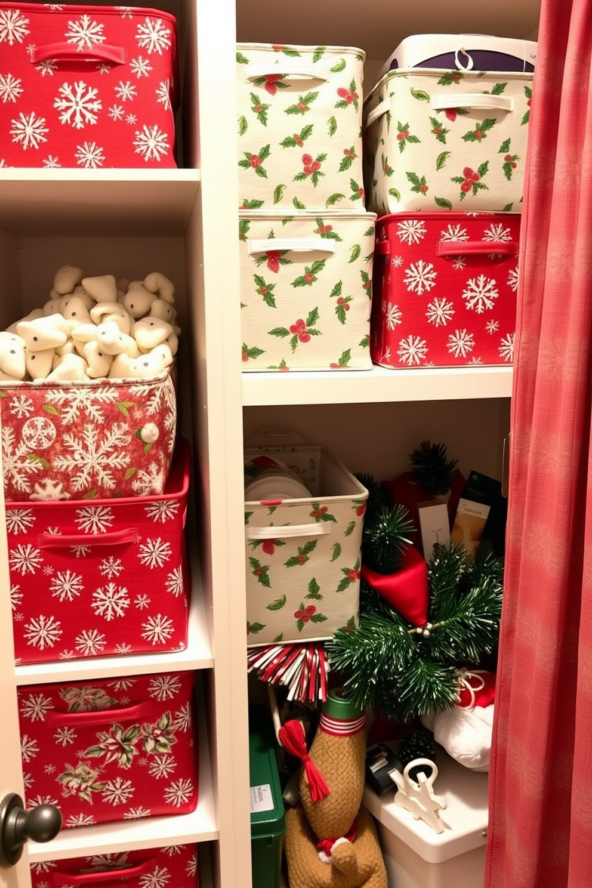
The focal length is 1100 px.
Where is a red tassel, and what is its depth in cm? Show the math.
Location: (299, 751)
Edges: (286, 722), (323, 797)
Size in pixels = √((323 - 286)² + (797 - 722)²) = 84 px
Physical size ≈ 16.8 cm
Depth = focal length · physical size / size in pixels = 1100 · 16.8 / 84 = 220.0 cm
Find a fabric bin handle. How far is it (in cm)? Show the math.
Location: (88, 539)
Edges: (37, 542), (138, 536)
Size in pixels = √((138 - 37)² + (542 - 536)²) = 101 px
Physical size ≈ 17.7 cm
Depth = focal length · physical size / size in pixels = 1100 · 17.7 / 101 = 192.8 cm
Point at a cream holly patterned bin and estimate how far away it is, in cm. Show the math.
Location: (304, 551)
Edges: (289, 640), (321, 449)
Size in pixels = √((321 - 289)² + (640 - 449)²) = 194 px
Physical size ≈ 37.7 cm
Depth = focal length · physical size / size in pixels = 1100 · 37.7 / 194 = 213.8 cm
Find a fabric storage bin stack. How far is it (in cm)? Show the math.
Location: (446, 200)
Edges: (438, 365), (457, 34)
Size in pixels = √((457 - 438)² + (365 - 34)²) = 332 px
Physical size ≈ 61.5 cm
Depth = focal length · physical size / size in pixels = 1100 · 61.5 / 332 = 203.8 cm
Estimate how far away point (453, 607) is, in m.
2.255
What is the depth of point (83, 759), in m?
2.021
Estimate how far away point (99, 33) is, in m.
1.848
